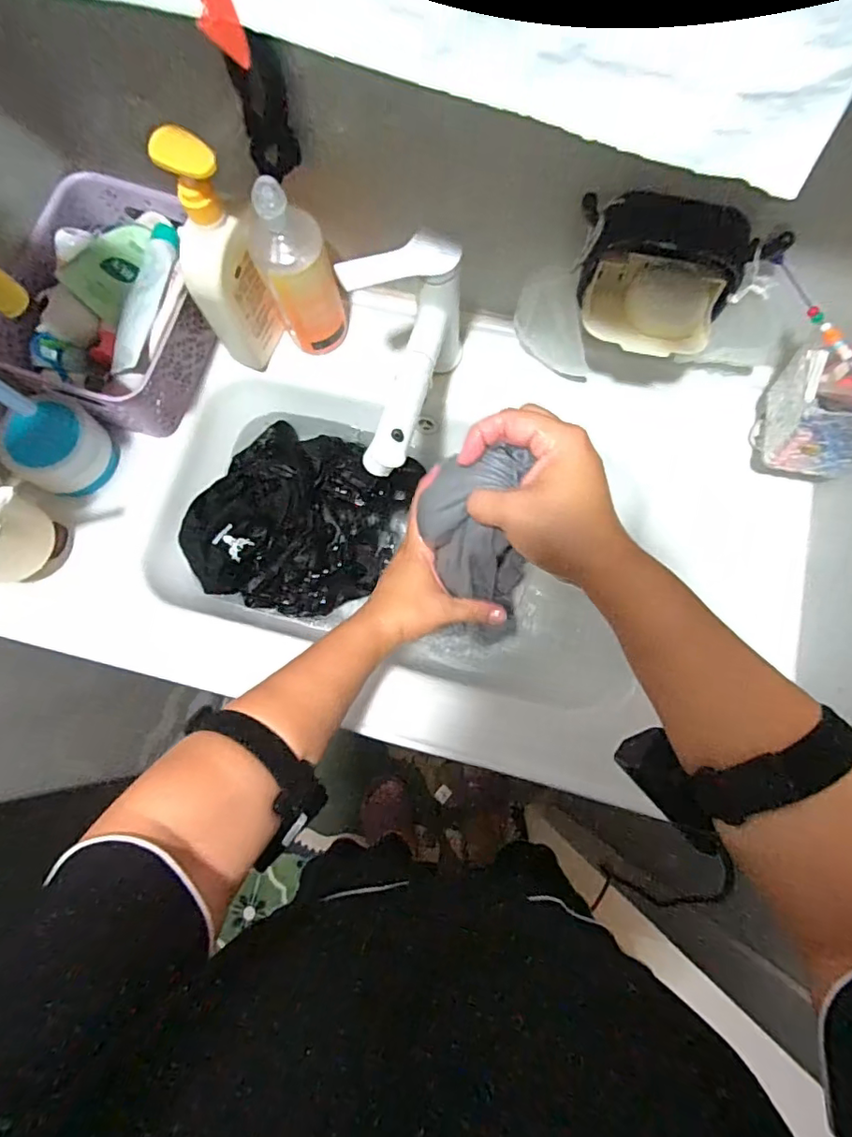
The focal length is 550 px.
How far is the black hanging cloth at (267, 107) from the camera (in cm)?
46.2
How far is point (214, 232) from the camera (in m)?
0.494
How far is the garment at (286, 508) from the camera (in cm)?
63.9
